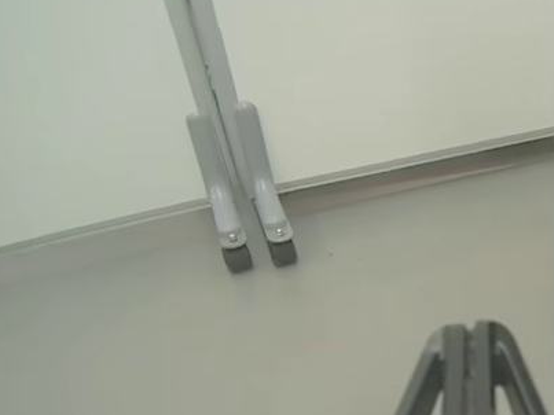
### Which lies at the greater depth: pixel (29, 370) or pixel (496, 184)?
pixel (496, 184)

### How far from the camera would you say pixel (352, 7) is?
1.26 m

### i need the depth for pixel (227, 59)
1.28 m

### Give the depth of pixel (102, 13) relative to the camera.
1.24 m

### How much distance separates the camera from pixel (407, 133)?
1.37 m

